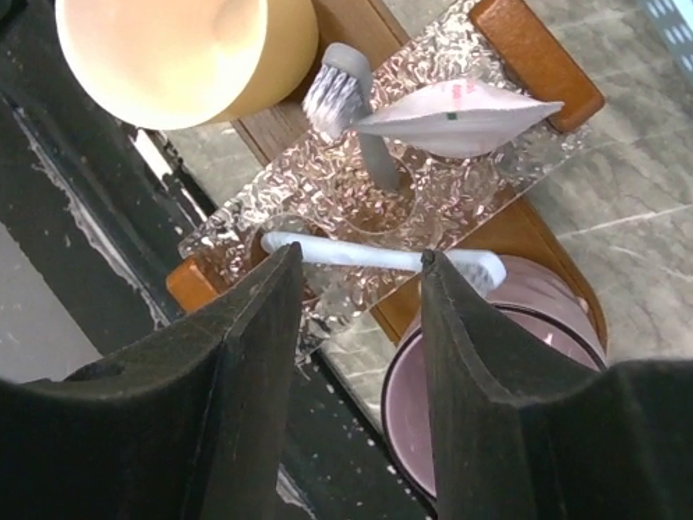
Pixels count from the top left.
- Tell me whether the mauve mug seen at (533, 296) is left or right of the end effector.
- Right
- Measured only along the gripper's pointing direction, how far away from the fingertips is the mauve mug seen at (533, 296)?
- 0.03 m
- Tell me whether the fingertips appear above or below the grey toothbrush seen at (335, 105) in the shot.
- Below
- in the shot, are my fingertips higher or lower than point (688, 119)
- Lower
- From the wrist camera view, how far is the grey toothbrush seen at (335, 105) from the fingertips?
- 0.04 m
